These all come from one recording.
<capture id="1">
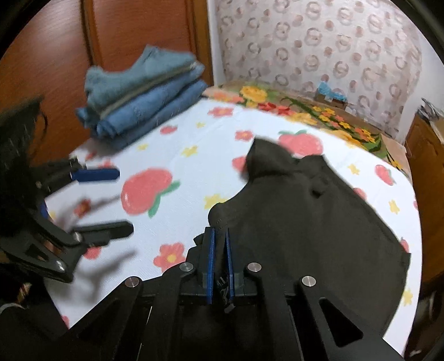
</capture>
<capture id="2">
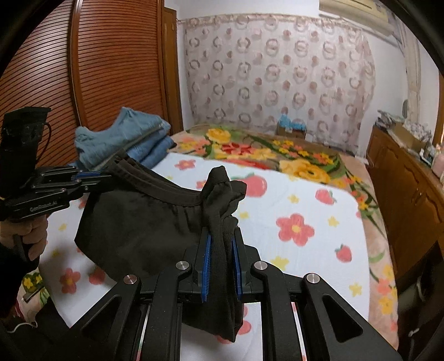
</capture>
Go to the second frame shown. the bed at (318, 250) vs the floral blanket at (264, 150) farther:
The floral blanket
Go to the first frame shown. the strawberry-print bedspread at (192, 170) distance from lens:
26.5 centimetres
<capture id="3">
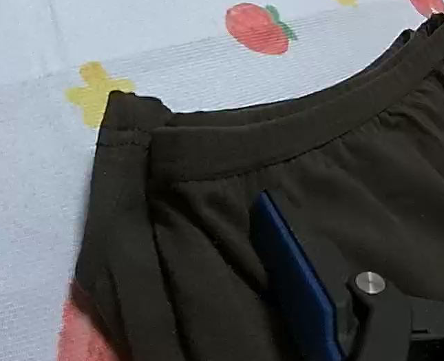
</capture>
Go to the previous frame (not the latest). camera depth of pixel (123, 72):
72.5 centimetres
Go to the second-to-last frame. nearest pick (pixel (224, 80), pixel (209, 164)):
Pixel (209, 164)
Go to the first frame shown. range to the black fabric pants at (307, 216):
18.8 centimetres
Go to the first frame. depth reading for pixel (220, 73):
204.7 centimetres
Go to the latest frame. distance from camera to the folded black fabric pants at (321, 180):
14.2 centimetres
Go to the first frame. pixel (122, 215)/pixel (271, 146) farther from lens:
Pixel (271, 146)
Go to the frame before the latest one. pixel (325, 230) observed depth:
30.9 centimetres
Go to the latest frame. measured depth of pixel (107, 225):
11.7 centimetres
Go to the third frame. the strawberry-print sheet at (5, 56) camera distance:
14.0 centimetres
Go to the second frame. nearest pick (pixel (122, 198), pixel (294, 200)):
Pixel (122, 198)
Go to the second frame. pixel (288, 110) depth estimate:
170.9 centimetres
